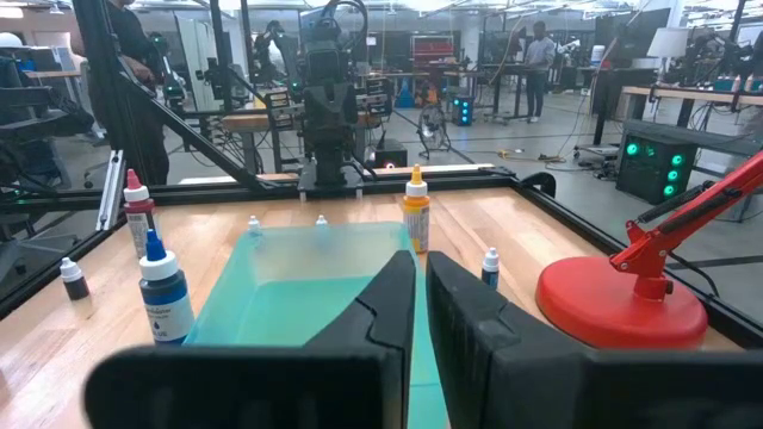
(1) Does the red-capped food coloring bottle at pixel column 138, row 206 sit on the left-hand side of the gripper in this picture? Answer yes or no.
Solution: yes
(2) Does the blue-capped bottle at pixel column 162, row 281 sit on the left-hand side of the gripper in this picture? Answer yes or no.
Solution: yes
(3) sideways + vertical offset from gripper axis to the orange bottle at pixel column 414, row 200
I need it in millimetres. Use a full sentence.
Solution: To center the orange bottle at pixel column 414, row 200 on the tool axis, the gripper moves 31 mm right and 103 mm down.
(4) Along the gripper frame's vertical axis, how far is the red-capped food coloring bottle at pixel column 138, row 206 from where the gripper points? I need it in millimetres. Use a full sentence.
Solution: The gripper's vertical error to the red-capped food coloring bottle at pixel column 138, row 206, expressed in its own frame, is 67 mm down.
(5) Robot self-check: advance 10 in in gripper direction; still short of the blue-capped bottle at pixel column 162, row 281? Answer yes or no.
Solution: no
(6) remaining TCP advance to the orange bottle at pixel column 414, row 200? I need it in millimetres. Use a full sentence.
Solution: In the gripper's forward direction, the gap from the tips to the orange bottle at pixel column 414, row 200 measures 381 mm.
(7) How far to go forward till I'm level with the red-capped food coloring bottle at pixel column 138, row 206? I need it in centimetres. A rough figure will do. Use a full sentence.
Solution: Projected onto the approach axis, the distance from the fingertips to the red-capped food coloring bottle at pixel column 138, row 206 comes to 25 cm.
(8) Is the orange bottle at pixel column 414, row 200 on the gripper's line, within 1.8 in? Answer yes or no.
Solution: no
